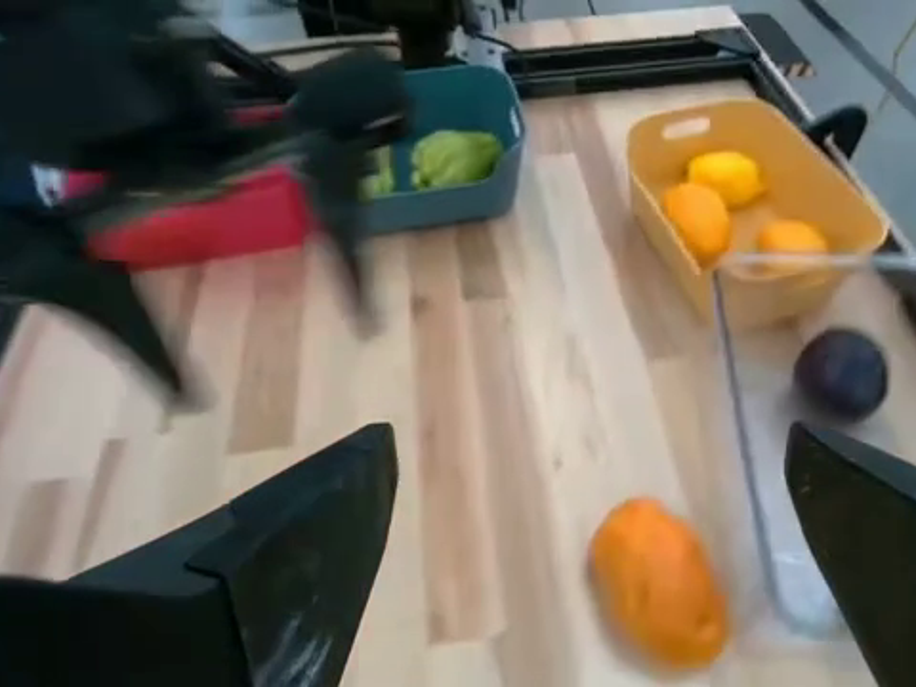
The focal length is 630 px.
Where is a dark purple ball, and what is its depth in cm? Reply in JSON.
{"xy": [842, 363], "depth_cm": 41.1}
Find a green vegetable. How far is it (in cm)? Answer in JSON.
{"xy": [457, 155], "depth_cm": 55.4}
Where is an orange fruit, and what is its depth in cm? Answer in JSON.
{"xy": [693, 208], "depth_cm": 50.7}
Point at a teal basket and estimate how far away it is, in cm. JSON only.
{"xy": [464, 98], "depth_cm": 60.0}
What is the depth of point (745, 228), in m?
0.557
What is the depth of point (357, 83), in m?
0.228
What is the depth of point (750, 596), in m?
0.375
